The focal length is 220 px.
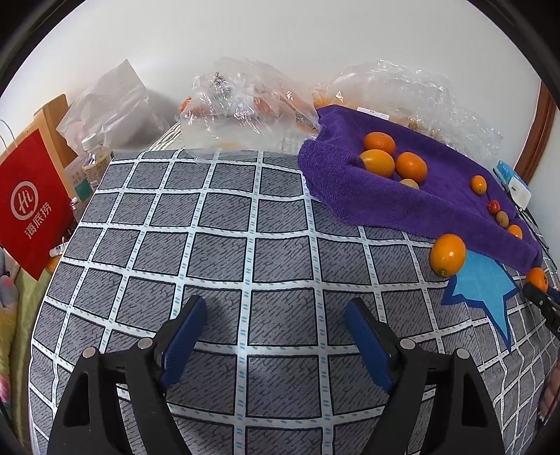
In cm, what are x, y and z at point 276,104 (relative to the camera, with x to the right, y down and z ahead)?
(0.0, -17.8, 23.7)

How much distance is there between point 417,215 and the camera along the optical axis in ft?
0.482

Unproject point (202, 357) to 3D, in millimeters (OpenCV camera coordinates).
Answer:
(-38, 60, 96)

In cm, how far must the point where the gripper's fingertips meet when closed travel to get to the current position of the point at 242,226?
5.7

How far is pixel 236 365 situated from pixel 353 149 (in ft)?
0.702

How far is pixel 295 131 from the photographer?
0.233 metres

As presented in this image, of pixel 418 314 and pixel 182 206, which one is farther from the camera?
pixel 182 206

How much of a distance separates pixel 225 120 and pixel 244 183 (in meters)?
0.108

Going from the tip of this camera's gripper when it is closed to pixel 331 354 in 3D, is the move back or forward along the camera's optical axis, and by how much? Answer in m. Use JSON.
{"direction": "back", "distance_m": 0.030}

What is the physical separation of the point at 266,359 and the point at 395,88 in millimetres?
462

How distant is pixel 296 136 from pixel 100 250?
235 mm

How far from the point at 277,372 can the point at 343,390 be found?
0.036 metres

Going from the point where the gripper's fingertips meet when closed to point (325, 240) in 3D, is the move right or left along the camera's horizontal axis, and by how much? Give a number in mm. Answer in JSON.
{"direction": "right", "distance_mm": 35}

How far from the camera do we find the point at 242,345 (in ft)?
0.337

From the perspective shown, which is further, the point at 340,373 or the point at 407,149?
the point at 407,149

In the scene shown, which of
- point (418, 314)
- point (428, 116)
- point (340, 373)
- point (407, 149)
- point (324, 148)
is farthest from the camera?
point (428, 116)

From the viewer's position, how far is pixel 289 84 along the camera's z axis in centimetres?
27.2

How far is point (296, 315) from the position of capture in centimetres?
11.4

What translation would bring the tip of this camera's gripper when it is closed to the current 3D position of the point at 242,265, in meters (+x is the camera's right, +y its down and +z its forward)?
(-0.021, -0.021, 0.003)

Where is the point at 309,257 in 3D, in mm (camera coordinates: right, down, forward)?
(21, 9, 138)

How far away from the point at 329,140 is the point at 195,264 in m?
0.165

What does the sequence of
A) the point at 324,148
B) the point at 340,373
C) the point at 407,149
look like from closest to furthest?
the point at 340,373 < the point at 324,148 < the point at 407,149

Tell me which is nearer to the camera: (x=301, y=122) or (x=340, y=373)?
(x=340, y=373)

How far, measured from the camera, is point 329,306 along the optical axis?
118mm

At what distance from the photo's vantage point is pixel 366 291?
128 mm

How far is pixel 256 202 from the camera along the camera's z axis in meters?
0.169

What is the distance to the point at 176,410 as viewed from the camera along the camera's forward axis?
0.242ft
